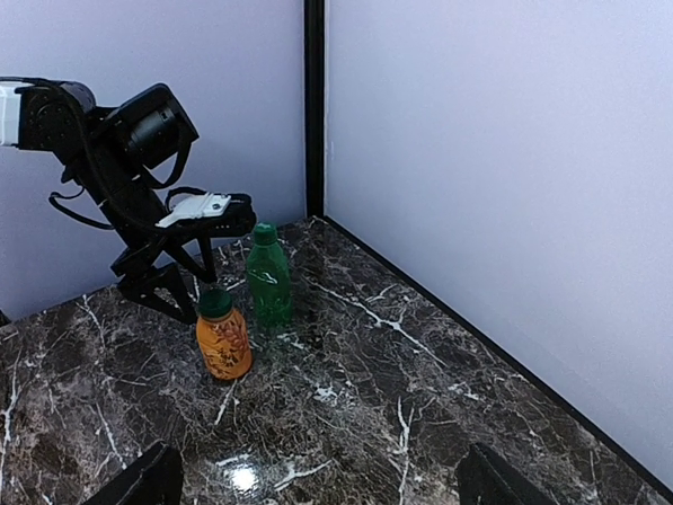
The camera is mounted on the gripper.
1. Which side edge of the frame is the orange bottle near (224, 344) farthest from: left or right?
right
2. Someone sharing the camera's viewpoint is told to glance toward the orange bottle near (224, 344). With 12 o'clock straight ahead, should they glance nearer 3 o'clock or 9 o'clock?
9 o'clock
